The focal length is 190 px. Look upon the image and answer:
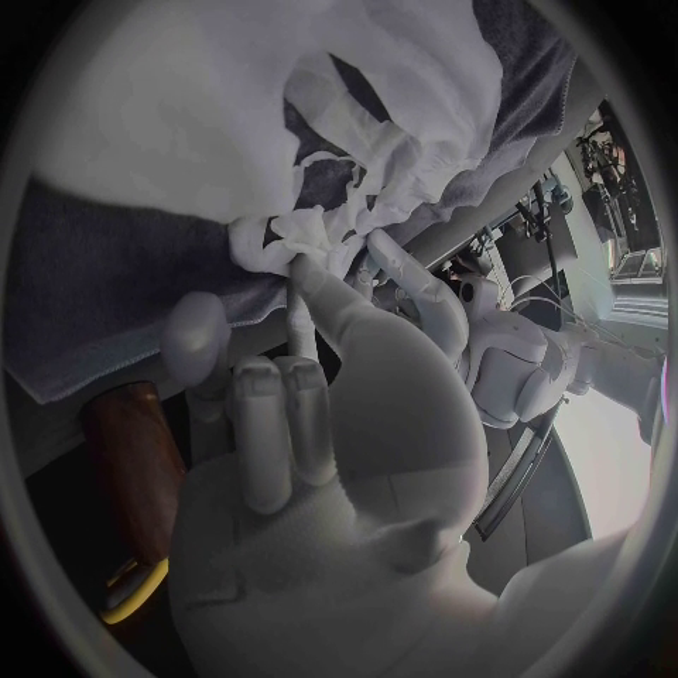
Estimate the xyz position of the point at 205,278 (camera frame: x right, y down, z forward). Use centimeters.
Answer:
(-6.1, -2.3, 7.7)

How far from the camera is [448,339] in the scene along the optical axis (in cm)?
15.1

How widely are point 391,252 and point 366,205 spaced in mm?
45

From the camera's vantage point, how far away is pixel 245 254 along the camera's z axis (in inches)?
2.93

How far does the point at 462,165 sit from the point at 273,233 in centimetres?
12.6

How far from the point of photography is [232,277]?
89 mm

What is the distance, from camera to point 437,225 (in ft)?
0.67

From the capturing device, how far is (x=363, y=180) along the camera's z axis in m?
0.08

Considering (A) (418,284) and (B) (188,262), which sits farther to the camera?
(A) (418,284)

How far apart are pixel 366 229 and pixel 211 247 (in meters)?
0.10

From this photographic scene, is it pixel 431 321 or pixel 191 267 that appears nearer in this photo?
pixel 191 267

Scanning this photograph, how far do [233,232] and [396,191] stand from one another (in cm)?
8.5

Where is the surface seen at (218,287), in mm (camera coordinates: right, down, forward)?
(-61, -22, 88)

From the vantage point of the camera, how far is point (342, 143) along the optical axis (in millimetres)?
55

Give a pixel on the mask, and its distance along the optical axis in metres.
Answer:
[304, 240], 0.093 metres

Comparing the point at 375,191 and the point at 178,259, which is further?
the point at 375,191

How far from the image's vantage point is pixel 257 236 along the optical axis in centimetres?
7.2

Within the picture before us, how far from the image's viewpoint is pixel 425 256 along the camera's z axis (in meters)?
0.37
